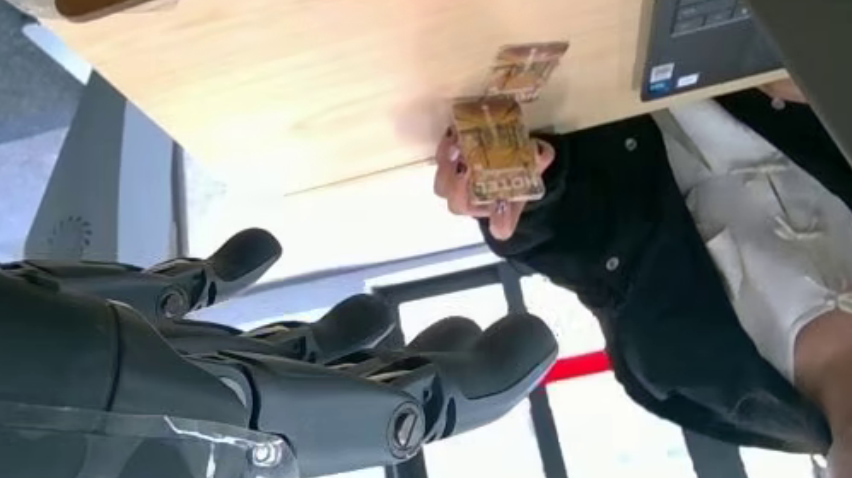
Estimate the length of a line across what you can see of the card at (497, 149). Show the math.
Physical size: about 5.4 cm
Opposite edges: (463, 157), (532, 142)
Apparent size = sqrt((532 - 463)^2 + (157 - 142)^2) = 71 px
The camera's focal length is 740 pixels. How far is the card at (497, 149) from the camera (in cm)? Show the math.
Depth = focal length * physical size / apparent size = 740 * 5.4 / 71 = 56.3 cm
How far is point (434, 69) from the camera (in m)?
0.54
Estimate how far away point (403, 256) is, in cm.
342.4
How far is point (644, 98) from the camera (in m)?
0.61
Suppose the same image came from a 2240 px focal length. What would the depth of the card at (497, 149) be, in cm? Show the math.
Depth = focal length * physical size / apparent size = 2240 * 5.4 / 71 = 170.4 cm
